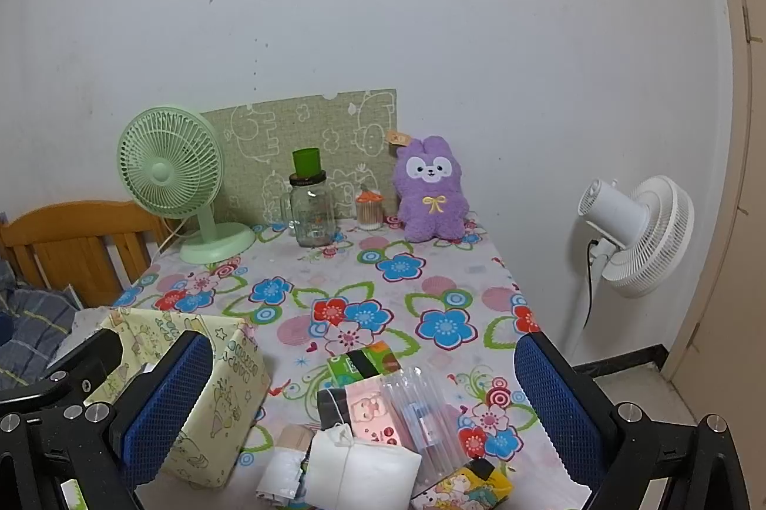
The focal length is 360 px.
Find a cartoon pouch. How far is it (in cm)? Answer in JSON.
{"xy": [459, 500], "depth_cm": 21.8}
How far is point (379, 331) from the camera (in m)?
0.46
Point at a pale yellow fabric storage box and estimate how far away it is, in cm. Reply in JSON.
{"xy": [208, 444], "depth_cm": 24.2}
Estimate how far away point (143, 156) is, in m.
0.55
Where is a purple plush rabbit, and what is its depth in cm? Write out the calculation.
Pixel: (426, 174)
Endpoints: (399, 194), (460, 185)
Size in pixels = sqrt((460 - 399)^2 + (194 - 185)^2) = 62 px
Physical size ≈ 12.2 cm
Depth = focal length * physical size / size in pixels = 360 * 12.2 / 62 = 70.8 cm
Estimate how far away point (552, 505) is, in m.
0.21
